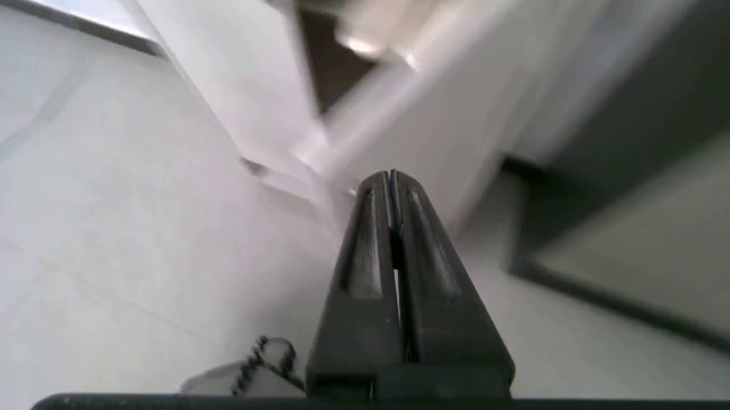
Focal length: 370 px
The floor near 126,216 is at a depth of 1022 mm.
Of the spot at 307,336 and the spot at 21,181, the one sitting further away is the spot at 21,181.
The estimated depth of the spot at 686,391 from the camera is 830 mm.
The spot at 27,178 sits 1088 mm from the camera.
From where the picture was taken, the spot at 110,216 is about 1023 mm away.
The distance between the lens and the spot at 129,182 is 1071 mm.
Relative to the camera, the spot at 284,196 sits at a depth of 1027 mm.
